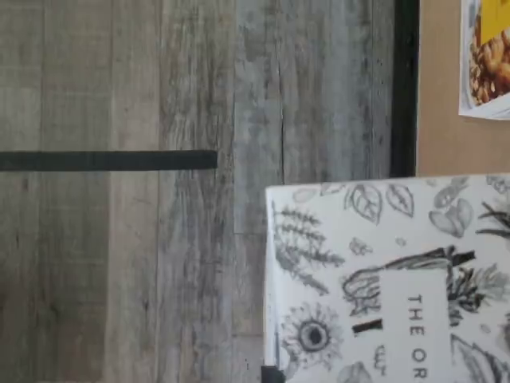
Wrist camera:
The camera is 46.2 cm above the floor.
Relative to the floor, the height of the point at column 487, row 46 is 12.6 cm.
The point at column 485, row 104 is 11.6 cm above the floor.
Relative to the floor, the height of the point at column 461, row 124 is 7.3 cm.
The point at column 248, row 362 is 0.0 cm above the floor.
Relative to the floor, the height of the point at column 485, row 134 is 7.3 cm.
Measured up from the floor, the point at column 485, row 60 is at 12.3 cm.
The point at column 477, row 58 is 10.9 cm above the floor.
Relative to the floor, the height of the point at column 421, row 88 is 7.2 cm.
